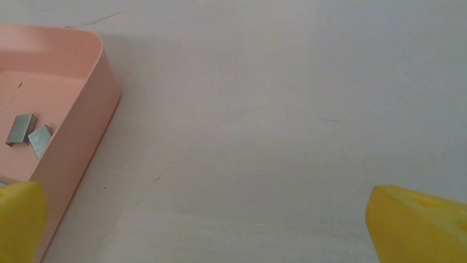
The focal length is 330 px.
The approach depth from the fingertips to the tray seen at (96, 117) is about 0.083 m.
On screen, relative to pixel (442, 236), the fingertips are higher.
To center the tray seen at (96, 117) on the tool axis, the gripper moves 0.061 m left and 0.025 m down.
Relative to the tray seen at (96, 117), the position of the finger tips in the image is lower.
